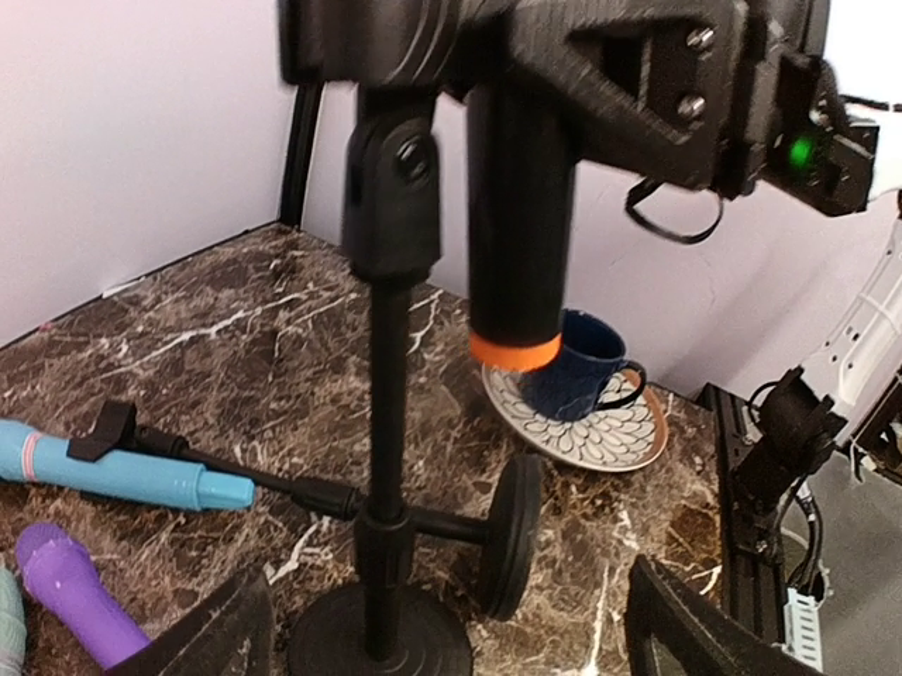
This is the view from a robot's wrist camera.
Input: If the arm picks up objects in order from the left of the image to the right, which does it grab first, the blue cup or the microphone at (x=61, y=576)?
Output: the microphone
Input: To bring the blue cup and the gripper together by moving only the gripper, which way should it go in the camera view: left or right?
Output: right
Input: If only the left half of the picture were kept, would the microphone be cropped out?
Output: no
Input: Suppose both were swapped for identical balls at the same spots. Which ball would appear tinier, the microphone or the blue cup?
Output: the blue cup
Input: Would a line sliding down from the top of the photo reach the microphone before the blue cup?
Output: no
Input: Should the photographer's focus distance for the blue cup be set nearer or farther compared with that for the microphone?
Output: farther
